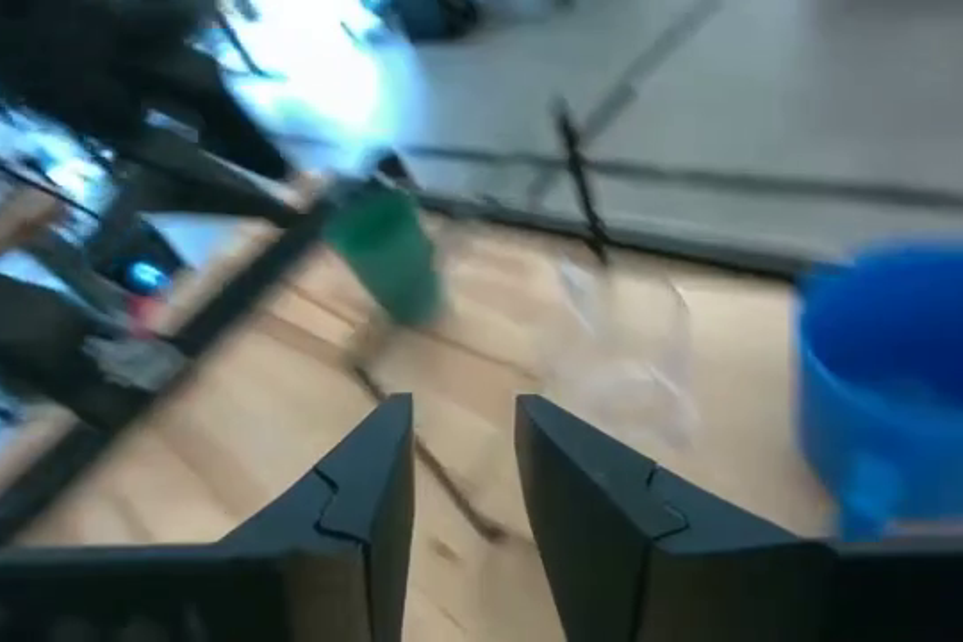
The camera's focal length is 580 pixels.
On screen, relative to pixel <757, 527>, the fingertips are higher.
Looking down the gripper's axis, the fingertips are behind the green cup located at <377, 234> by 39.1 cm.
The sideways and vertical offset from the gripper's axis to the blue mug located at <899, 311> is 18.9 cm to the right and 2.6 cm down.
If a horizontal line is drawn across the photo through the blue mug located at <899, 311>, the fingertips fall below it.
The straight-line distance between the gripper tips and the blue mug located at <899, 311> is 23.1 cm.
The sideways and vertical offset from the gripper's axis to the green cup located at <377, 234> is 5.1 cm to the left and 5.1 cm down.
